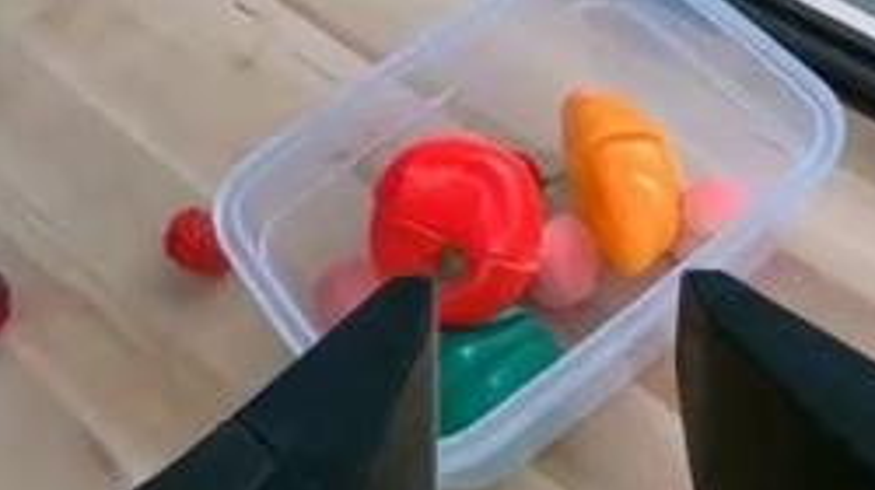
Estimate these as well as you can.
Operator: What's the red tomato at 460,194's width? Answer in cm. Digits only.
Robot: 5.3
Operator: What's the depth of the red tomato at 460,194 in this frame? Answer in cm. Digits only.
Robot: 35.8
